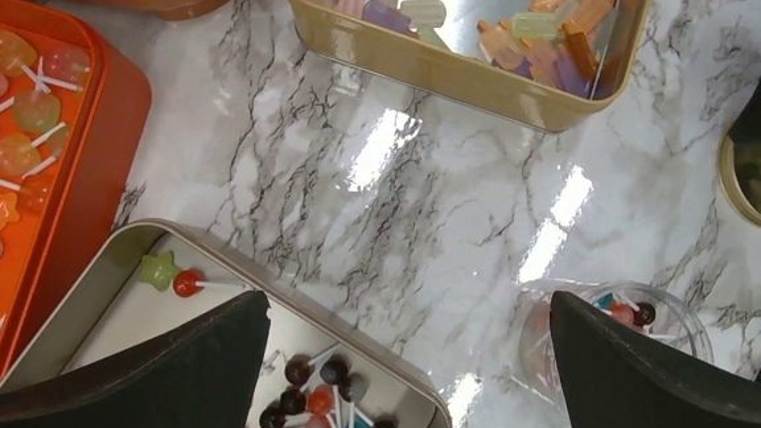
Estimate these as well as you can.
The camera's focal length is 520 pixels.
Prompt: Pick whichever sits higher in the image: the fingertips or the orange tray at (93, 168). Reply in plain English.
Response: The orange tray at (93, 168) is higher in the image.

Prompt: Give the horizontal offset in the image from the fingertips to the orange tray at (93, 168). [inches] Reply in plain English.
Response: 6.1 inches left, roughly.

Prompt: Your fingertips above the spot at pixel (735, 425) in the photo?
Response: Yes.

